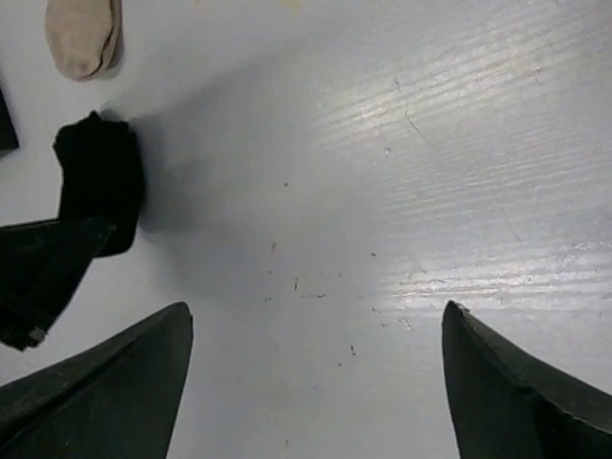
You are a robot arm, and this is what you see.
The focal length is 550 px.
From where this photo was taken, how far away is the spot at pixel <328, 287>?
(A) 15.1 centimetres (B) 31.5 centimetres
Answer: (B) 31.5 centimetres
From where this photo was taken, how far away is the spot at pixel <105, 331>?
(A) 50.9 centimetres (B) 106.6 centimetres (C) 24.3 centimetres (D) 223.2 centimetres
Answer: (A) 50.9 centimetres
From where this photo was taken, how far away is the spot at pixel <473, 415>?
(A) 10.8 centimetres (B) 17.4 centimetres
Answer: (A) 10.8 centimetres
